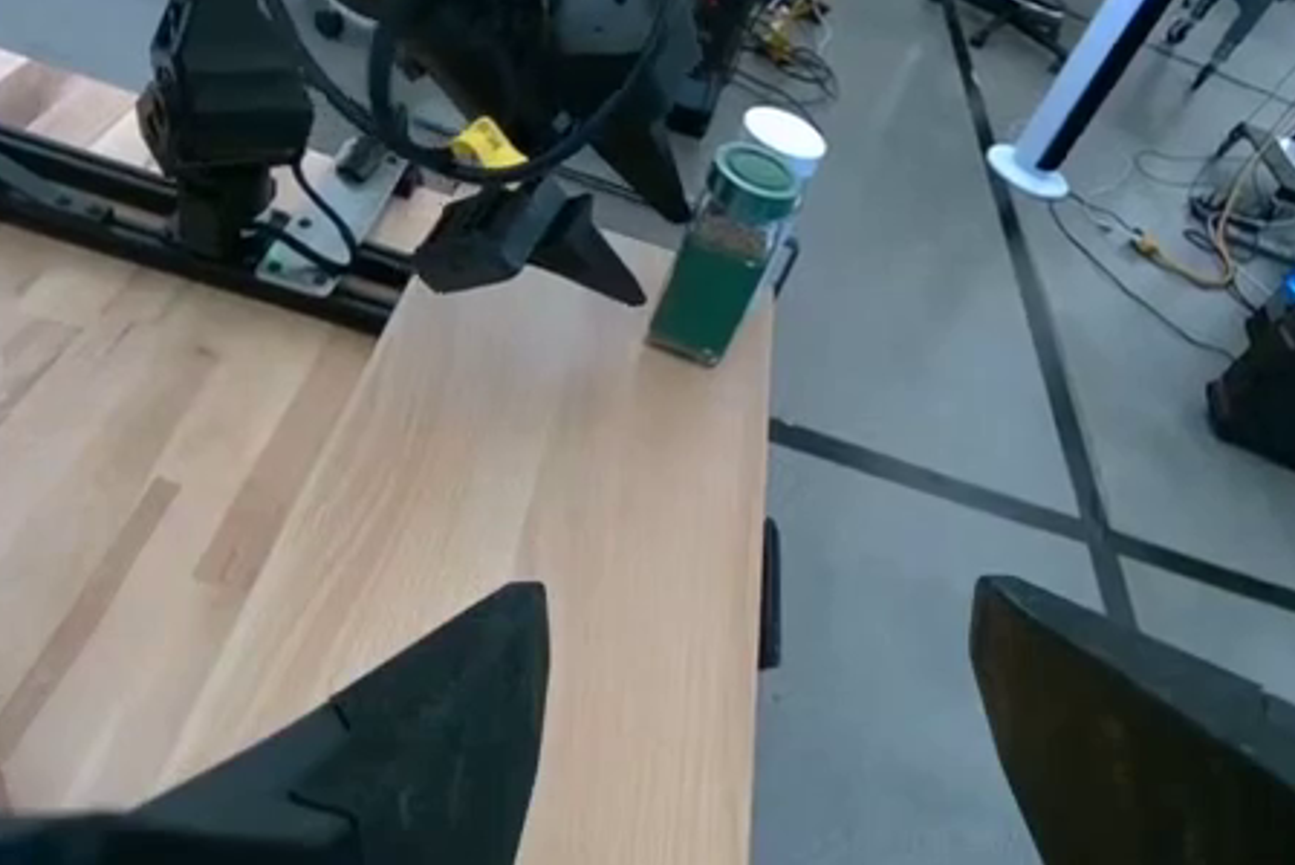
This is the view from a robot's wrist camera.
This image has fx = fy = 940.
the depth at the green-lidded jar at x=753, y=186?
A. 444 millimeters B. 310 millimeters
A
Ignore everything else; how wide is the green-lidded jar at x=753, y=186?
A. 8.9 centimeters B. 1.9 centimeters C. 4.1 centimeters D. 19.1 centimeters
C
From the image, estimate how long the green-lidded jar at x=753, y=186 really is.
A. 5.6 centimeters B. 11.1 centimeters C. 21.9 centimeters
B
